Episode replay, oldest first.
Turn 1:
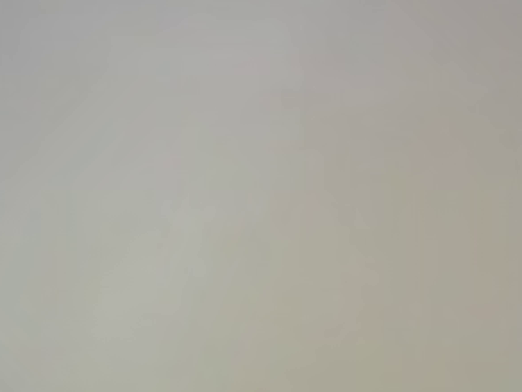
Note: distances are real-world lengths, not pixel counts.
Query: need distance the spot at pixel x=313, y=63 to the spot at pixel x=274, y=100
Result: 0.3 inches
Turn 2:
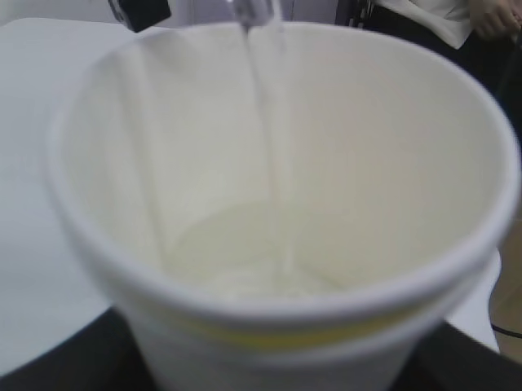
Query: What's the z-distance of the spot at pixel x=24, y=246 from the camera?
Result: 10.8 inches
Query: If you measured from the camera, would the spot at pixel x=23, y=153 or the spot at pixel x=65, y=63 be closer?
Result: the spot at pixel x=23, y=153
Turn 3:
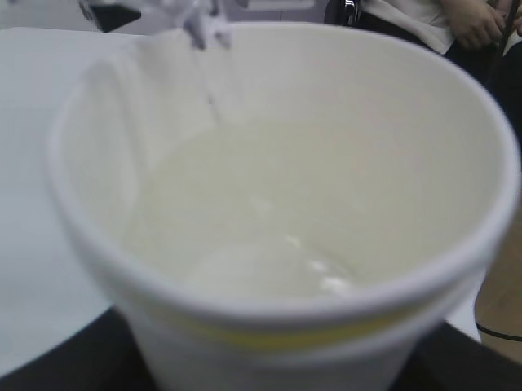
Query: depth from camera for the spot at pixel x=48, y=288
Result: 9.9 inches
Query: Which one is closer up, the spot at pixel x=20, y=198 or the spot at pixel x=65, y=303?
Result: the spot at pixel x=65, y=303
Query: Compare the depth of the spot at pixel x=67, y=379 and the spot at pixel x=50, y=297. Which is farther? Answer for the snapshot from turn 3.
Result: the spot at pixel x=50, y=297
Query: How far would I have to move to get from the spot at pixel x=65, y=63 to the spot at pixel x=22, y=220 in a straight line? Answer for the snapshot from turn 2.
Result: 11.2 inches
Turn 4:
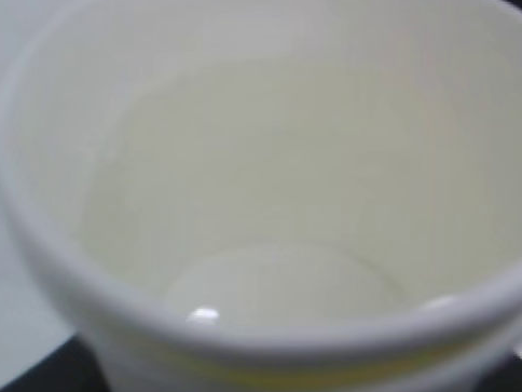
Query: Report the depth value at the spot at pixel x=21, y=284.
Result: 10.8 inches
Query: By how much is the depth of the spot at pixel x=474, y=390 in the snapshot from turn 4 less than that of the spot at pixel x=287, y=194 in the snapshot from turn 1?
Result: 2.5 inches
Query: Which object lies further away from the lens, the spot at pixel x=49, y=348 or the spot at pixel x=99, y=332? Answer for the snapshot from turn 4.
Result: the spot at pixel x=49, y=348
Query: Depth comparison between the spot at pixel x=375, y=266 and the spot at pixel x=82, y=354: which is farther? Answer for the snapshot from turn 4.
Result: the spot at pixel x=375, y=266
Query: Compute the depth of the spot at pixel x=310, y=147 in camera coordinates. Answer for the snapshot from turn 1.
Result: 5.2 inches
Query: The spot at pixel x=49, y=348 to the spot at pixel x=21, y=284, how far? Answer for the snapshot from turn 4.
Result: 1.8 inches
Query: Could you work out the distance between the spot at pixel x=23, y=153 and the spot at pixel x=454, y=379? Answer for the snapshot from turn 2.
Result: 15.1 inches
